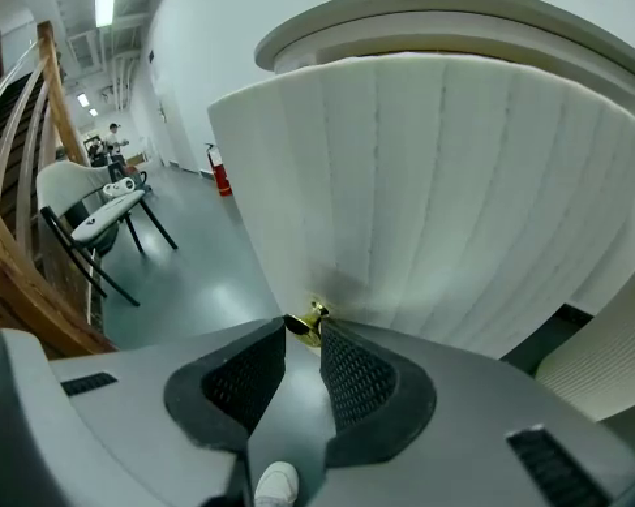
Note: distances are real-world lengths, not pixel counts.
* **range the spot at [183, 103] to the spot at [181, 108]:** 0.1 metres.
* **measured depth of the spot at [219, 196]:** 1.6 metres.
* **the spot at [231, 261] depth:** 1.0 metres.
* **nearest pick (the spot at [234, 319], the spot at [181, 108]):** The spot at [234, 319].
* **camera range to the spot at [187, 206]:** 1.5 metres.
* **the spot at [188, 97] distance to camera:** 1.3 metres.
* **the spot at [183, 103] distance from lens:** 1.4 metres.
